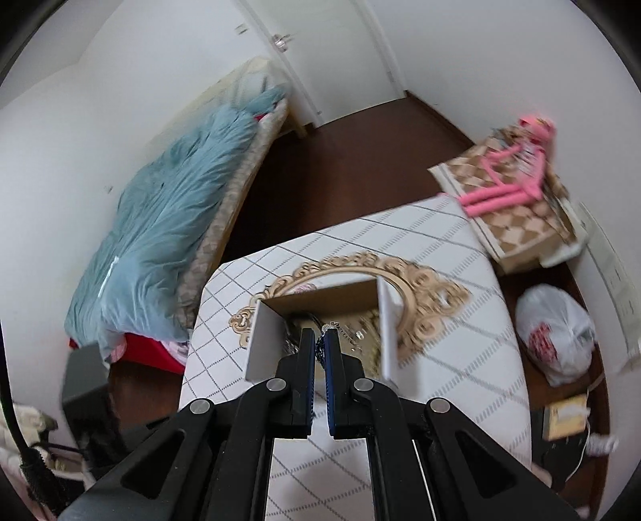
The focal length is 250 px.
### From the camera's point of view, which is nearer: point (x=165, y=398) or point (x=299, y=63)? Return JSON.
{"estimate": "point (x=165, y=398)"}

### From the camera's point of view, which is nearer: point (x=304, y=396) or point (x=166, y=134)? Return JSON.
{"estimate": "point (x=304, y=396)"}

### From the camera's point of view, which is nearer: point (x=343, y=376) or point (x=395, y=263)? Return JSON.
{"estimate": "point (x=343, y=376)"}

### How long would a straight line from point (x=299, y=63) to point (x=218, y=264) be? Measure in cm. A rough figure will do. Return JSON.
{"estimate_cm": 194}

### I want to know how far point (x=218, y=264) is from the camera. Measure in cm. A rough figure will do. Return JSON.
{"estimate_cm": 81}

